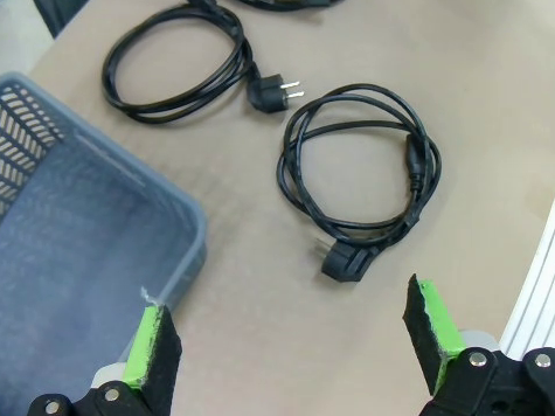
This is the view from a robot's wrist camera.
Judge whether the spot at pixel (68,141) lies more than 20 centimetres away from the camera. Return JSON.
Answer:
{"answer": true}
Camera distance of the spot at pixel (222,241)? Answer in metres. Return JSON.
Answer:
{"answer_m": 0.394}
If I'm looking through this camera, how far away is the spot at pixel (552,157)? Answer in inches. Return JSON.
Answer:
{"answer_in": 17.1}
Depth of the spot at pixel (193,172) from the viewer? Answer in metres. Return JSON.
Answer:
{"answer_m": 0.406}
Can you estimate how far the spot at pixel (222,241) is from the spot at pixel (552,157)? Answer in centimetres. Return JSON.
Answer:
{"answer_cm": 39.3}
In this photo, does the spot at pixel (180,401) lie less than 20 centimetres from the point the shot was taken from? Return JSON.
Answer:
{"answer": false}
